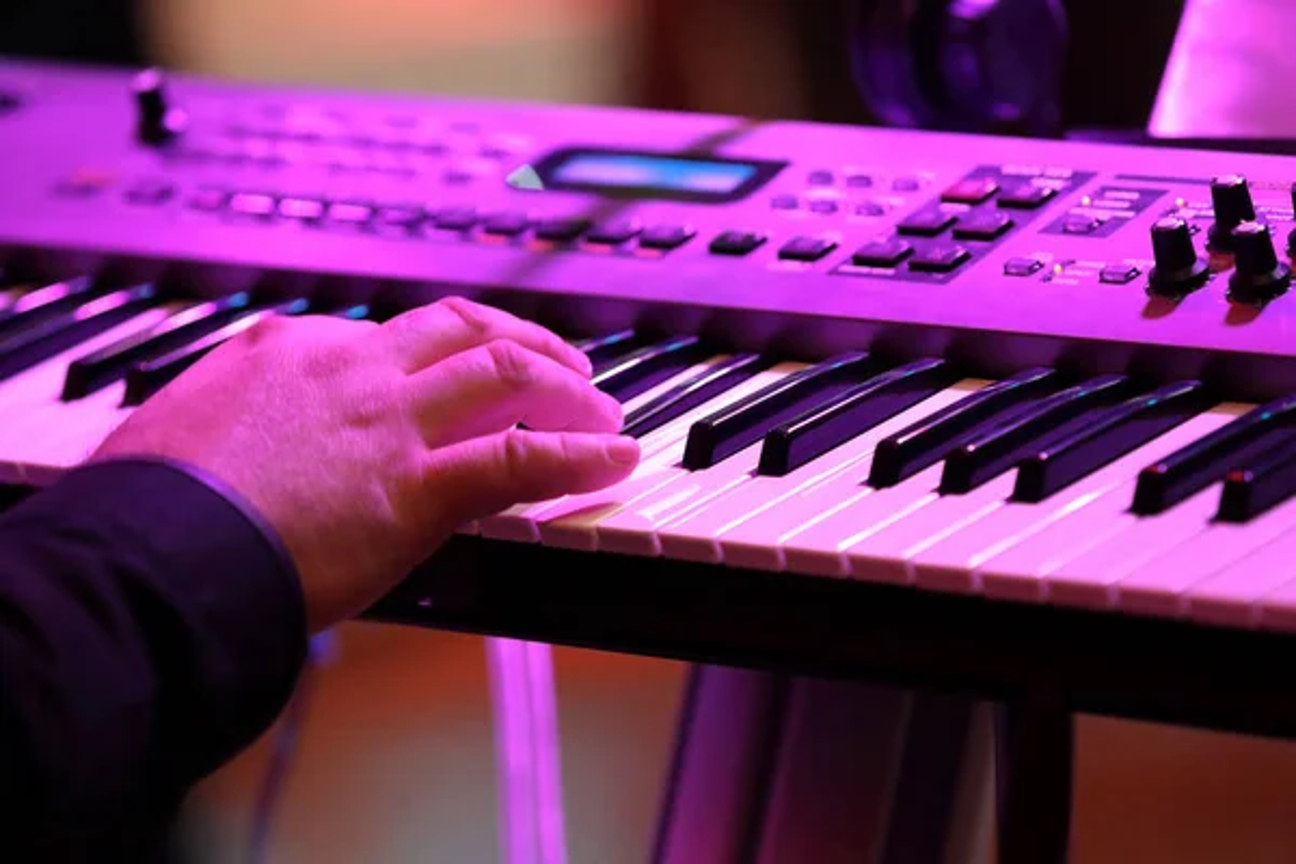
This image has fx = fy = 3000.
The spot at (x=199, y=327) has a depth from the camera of 117.4 cm.
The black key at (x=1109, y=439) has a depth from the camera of 97.0 cm.
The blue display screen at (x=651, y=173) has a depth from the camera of 122.0 cm.
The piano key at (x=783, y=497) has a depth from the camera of 95.8 cm.
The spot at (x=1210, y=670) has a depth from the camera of 87.6 cm.
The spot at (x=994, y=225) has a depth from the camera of 109.8 cm.
